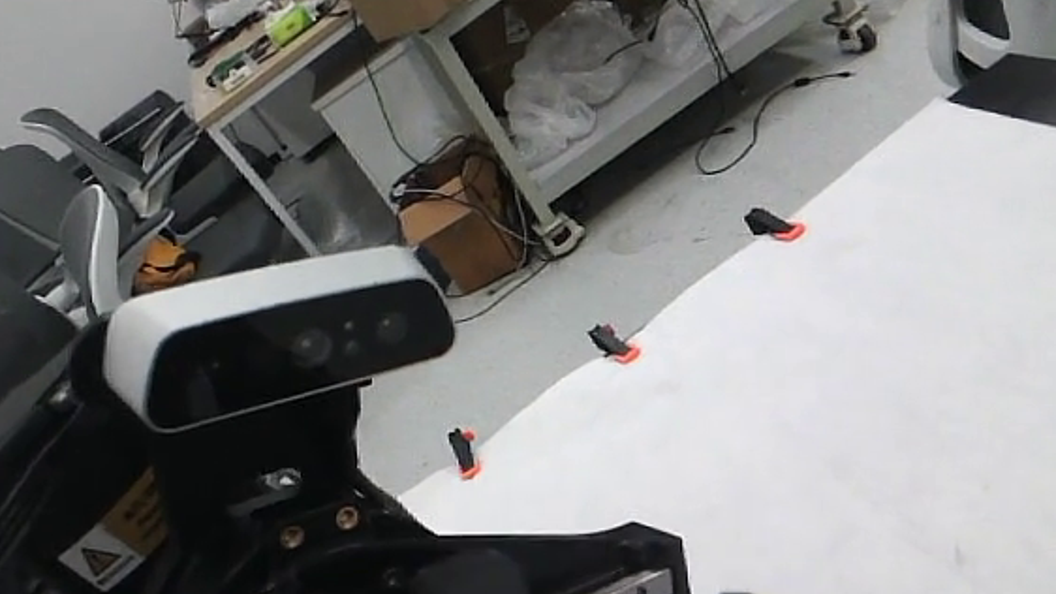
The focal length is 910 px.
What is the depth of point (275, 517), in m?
0.233
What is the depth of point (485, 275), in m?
2.414
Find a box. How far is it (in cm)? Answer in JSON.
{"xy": [474, 250], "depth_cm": 235.5}
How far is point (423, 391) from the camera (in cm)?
221.1
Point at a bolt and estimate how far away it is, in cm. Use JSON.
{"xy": [290, 536], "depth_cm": 22.6}
